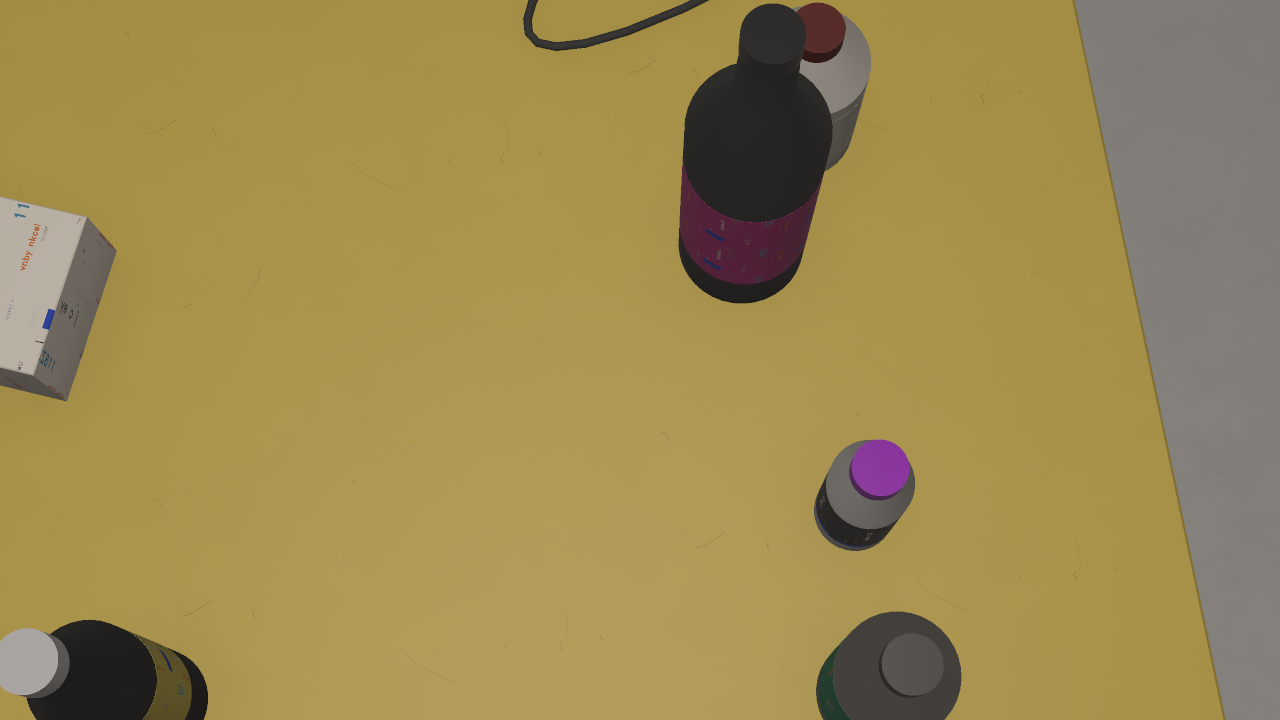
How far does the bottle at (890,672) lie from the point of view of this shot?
89.9 centimeters
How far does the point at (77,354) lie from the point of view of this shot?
110.7 centimeters
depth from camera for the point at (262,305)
112.3 centimeters
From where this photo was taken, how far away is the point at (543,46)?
116.1 centimeters
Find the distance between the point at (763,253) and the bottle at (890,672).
25.3 centimeters
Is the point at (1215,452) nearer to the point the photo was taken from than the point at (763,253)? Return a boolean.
false
